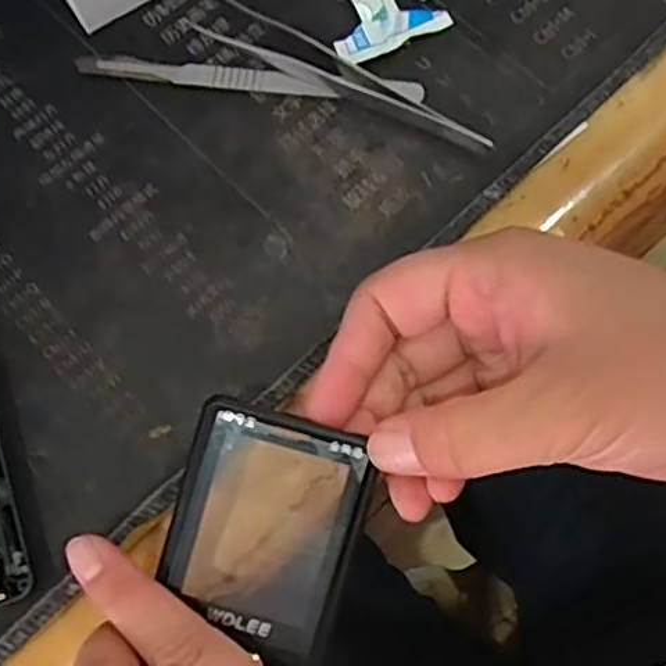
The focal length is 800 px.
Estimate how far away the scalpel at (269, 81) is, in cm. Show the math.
Endpoints: (77, 66), (424, 95)
Real span ≈ 13.4 cm
Span in pixels = √((424 - 77)² + (95 - 66)²) = 348 px
Depth = focal length · real span / span in pixels = 800 · 13.4 / 348 = 30.8 cm
